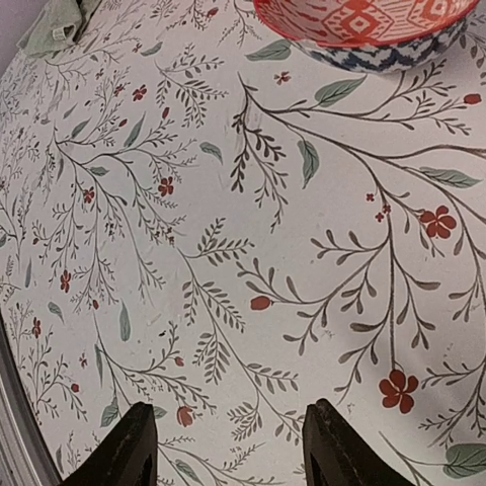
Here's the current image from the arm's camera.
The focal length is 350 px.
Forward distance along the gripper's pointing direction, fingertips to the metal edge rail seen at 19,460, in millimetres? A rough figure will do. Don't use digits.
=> eighty millimetres
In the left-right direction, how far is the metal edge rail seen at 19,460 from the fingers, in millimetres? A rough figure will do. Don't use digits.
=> two hundred thirteen millimetres to the left
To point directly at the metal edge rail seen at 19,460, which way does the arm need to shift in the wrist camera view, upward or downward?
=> down
